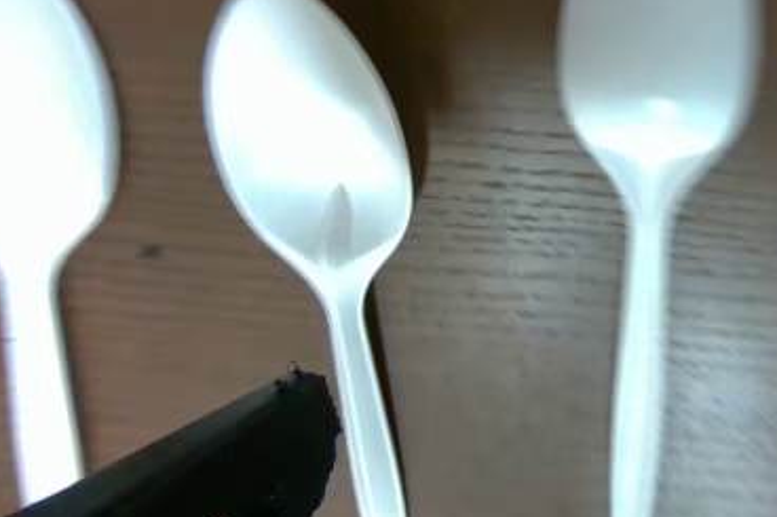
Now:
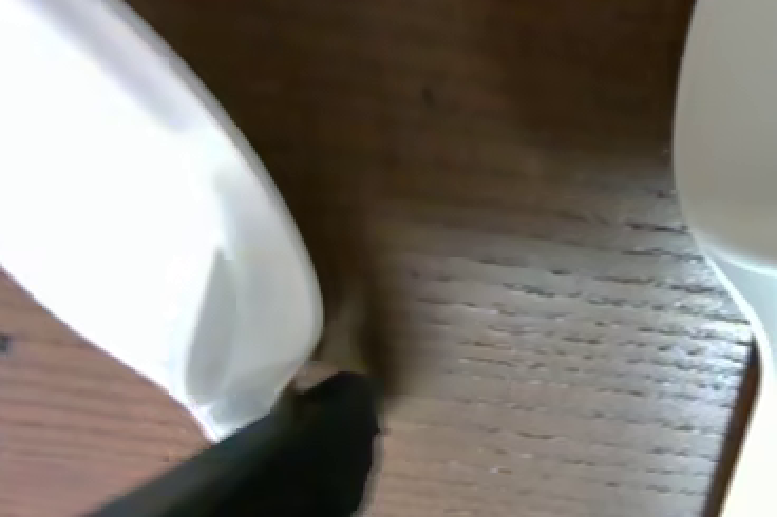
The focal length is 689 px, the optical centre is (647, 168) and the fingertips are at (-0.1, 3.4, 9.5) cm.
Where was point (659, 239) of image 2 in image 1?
[562, 143]
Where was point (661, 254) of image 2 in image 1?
[565, 152]
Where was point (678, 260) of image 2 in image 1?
[575, 156]
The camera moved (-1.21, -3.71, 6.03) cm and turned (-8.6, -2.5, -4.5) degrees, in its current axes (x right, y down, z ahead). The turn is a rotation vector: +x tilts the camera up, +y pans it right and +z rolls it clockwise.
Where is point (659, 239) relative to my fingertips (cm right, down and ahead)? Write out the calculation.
In image 1: (562, 143)
Lens distortion: small
Corrected for the turn = (562, 143) rotated by (8.6, 2.5, 4.5) degrees = (598, 33)
Parallax in y = 33 - 239 = -206 px
Pixels from centre = 33 - 168 = -135 px
Depth = (focal length × move down - pixels from centre × move ahead) / parallax = (689 × (-3.71) - (-135) × 6.03) / (-206) = (-2556.19 - (-814.05)) / (-206) = -1742.14 / (-206) = 8.5 cm
Right of the camera = (x - centre x) × depth / focal length = (659 - 647) × 8.5 / 689 = 0.1 cm
Down from the camera = (y - centre y) × depth / focal length = (239 - 168) × 8.5 / 689 = 0.9 cm
From the fingertips = (right, down, depth) - fingertips = (0.1, 0.9, 8.5) - (-0.1, 3.4, 9.5) = (0.2, -2.5, -1.0) cm
If I closed now, would that point be between the fingertips? no
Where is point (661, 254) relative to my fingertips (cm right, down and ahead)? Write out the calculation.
In image 1: (565, 152)
Lens distortion: small
Corrected for the turn = (565, 152) rotated by (8.6, 2.5, 4.5) degrees = (600, 42)
Parallax in y = 42 - 254 = -212 px
Pixels from centre = 42 - 168 = -126 px
Depth = (focal length × move down - pixels from centre × move ahead) / parallax = (689 × (-3.71) - (-126) × 6.03) / (-212) = (-2556.19 - (-759.78)) / (-212) = -1796.41 / (-212) = 8.5 cm
Right of the camera = (x - centre x) × depth / focal length = (661 - 647) × 8.5 / 689 = 0.2 cm
Down from the camera = (y - centre y) × depth / focal length = (254 - 168) × 8.5 / 689 = 1.1 cm
From the fingertips = (right, down, depth) - fingertips = (0.2, 1.1, 8.5) - (-0.1, 3.4, 9.5) = (0.3, -2.3, -1.0) cm
If I closed now, would that point be between the fingertips? no
